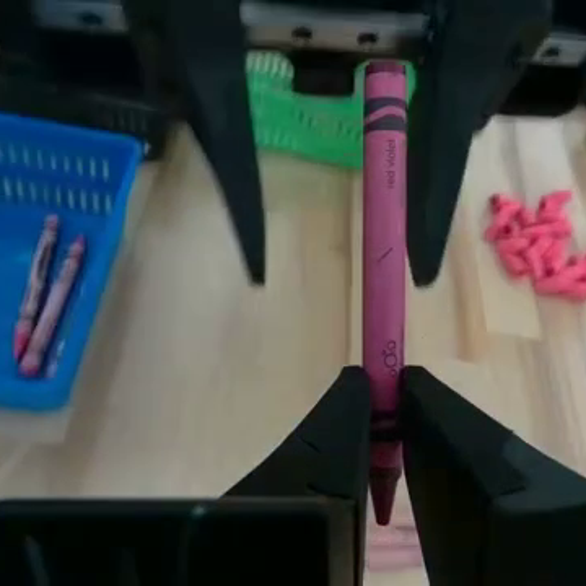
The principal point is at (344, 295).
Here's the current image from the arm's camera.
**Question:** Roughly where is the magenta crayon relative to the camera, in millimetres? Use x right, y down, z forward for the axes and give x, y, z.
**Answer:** [8, -6, 98]

